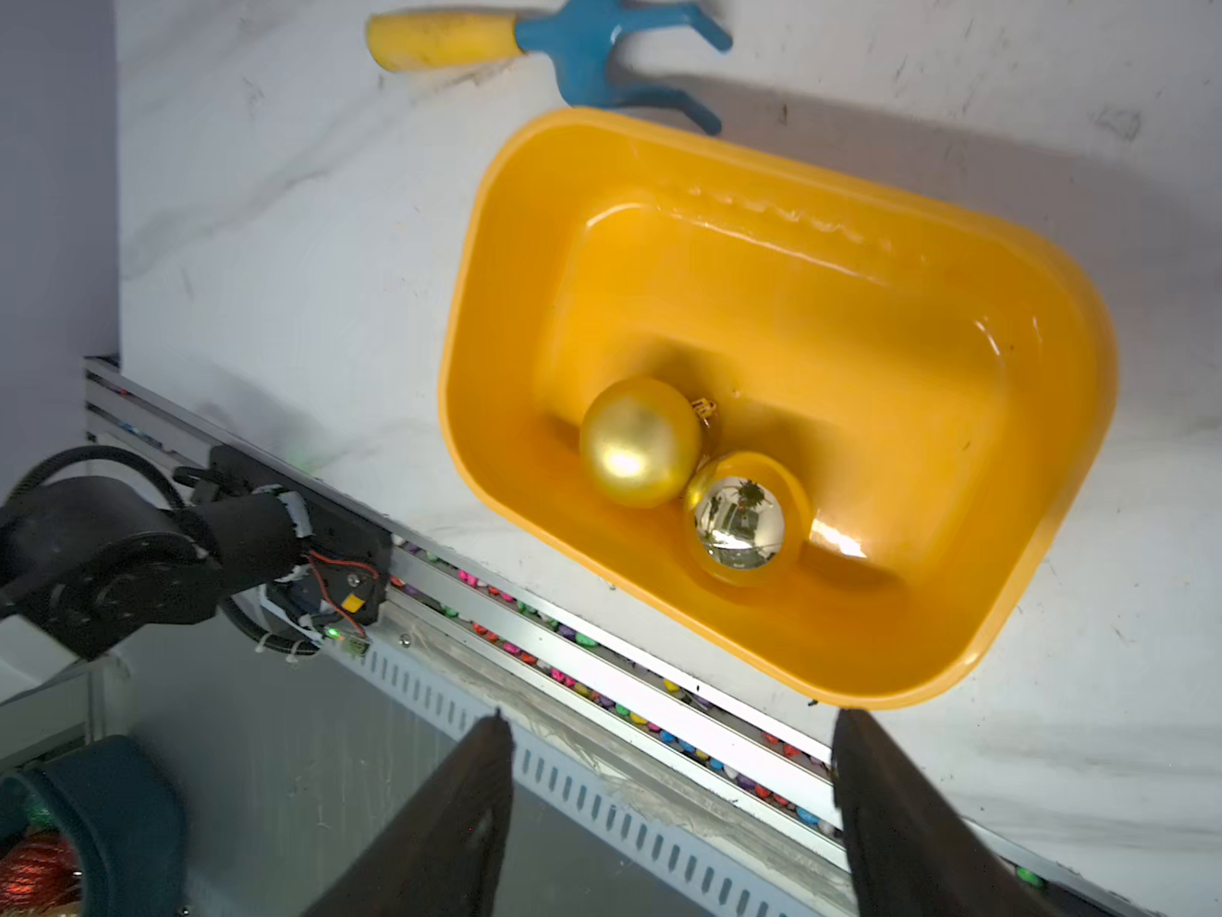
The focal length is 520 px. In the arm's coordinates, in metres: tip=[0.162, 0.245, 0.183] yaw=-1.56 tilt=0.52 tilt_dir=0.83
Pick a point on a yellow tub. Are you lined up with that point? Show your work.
Yellow tub: pixel (1055, 260)
Spot straight below the gripper: (797, 536)
Gap right in the image ≈ 0.079 m
Gap up in the image ≈ 0.096 m
Image right, in the arm's axes = (cos(yaw), sin(yaw)) = (cos(-1.56), sin(-1.56)) = (0.011, -1.000)
Image up, in the arm's axes = (-sin(yaw), cos(yaw)) = (1.000, 0.011)
Move = gap right * image right + gap up * image up = 0.079 * (0.011, -1.000) + 0.096 * (1.000, 0.011) = (0.097, -0.078) m
Target = tip + move = (0.162, 0.245) + (0.097, -0.078) = (0.259, 0.167) m
Length of the move = sqrt(0.097^2 + (-0.078)^2) = 0.124 m
Lined up (within 0.02 m)? 0.124 >= 0.02, so no
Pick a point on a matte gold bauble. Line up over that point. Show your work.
Matte gold bauble: pixel (638, 440)
Spot straight below the gripper: (797, 536)
Gap right in the image ≈ -0.072 m
Gap up in the image ≈ 0.038 m
Image right, in the arm's axes = (cos(yaw), sin(yaw)) = (cos(-1.56), sin(-1.56)) = (0.011, -1.000)
Image up, in the arm's axes = (-sin(yaw), cos(yaw)) = (1.000, 0.011)
Move = gap right * image right + gap up * image up = -0.072 * (0.011, -1.000) + 0.038 * (1.000, 0.011) = (0.037, 0.072) m
Target = tip + move = (0.162, 0.245) + (0.037, 0.072) = (0.199, 0.317) m
Length of the move = sqrt(0.037^2 + 0.072^2) = 0.081 m
Lined up to begin with (within 0.02 m)? 0.081 >= 0.02, so no
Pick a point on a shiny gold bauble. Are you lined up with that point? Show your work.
Shiny gold bauble: pixel (739, 519)
Spot straight below the gripper: (797, 536)
Gap right in the image ≈ -0.025 m
Gap up in the image ≈ 0.006 m
Image right, in the arm's axes = (cos(yaw), sin(yaw)) = (cos(-1.56), sin(-1.56)) = (0.011, -1.000)
Image up, in the arm's axes = (-sin(yaw), cos(yaw)) = (1.000, 0.011)
Move = gap right * image right + gap up * image up = -0.025 * (0.011, -1.000) + 0.006 * (1.000, 0.011) = (0.006, 0.025) m
Target = tip + move = (0.162, 0.245) + (0.006, 0.025) = (0.168, 0.270) m
Length of the move = sqrt(0.006^2 + 0.025^2) = 0.026 m
Lined up (within 0.02 m)? 0.026 >= 0.02, so no
